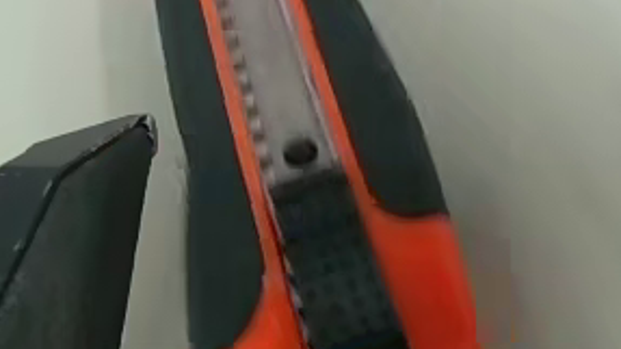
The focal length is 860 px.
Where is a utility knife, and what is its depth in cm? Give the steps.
Position in the image: (297, 230)
Edges: (187, 205), (437, 178)
Apparent size = √((437 − 187)² + (205 − 178)²) = 251 px
Physical size ≈ 3.5 cm
Depth = focal length × physical size / apparent size = 860 × 3.5 / 251 = 12.0 cm
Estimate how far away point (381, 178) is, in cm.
11.8
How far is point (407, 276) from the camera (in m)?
0.110
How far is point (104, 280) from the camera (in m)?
0.086
